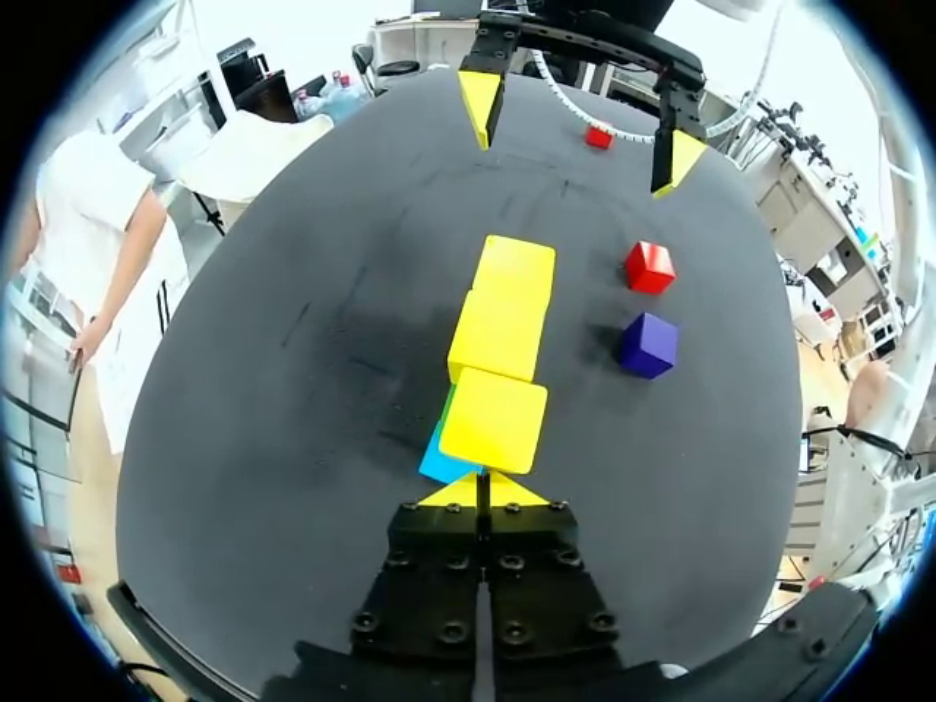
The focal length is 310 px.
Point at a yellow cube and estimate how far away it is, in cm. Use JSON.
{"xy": [495, 413], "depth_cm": 10.1}
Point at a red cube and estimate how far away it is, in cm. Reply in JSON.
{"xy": [648, 266], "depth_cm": 20.7}
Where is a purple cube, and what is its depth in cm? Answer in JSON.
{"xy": [648, 342], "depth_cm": 18.2}
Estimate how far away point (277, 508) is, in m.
0.16
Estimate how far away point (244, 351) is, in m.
0.20
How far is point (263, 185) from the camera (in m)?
0.76
